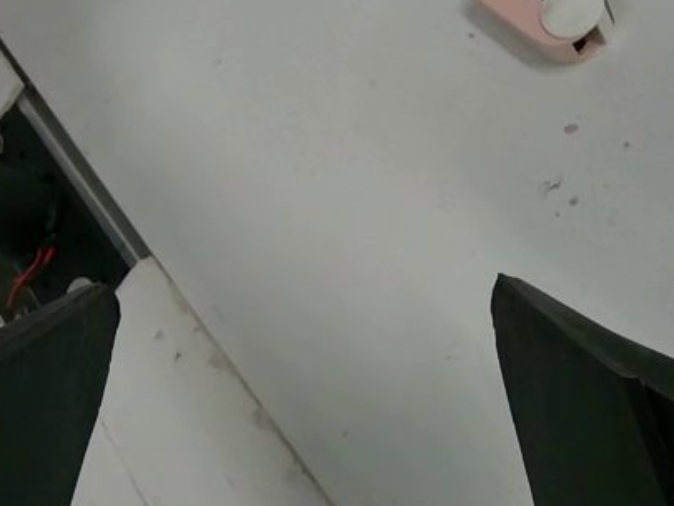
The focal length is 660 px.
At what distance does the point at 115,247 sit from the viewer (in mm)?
428

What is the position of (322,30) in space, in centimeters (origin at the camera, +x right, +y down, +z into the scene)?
(-0.9, -12.6, 36.5)

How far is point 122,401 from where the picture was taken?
40.3cm

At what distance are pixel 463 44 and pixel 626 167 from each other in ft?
0.328

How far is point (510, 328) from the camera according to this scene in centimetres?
13.7

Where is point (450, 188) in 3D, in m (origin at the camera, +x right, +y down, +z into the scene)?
(0.054, -0.031, 0.315)

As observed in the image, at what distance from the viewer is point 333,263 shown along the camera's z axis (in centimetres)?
34.2

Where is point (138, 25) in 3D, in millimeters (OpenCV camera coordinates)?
(-138, -158, 446)

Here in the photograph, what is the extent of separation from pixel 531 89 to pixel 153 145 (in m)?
0.242

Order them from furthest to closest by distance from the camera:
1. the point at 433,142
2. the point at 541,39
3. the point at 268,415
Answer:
the point at 268,415 > the point at 433,142 > the point at 541,39

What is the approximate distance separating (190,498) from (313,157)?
0.654 ft

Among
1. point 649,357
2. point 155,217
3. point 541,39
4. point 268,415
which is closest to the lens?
point 649,357

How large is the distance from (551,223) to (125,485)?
285 mm

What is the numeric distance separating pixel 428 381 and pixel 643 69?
167 mm

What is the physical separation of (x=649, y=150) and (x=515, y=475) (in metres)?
0.147

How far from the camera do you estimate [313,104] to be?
362 mm

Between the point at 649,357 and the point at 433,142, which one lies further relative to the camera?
the point at 433,142

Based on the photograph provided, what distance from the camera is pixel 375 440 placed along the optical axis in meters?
0.319

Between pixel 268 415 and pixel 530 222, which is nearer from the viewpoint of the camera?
pixel 530 222

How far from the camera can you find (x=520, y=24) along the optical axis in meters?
0.282

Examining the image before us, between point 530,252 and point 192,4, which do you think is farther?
point 192,4

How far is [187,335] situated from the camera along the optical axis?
38.5 cm

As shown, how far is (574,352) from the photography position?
0.102m
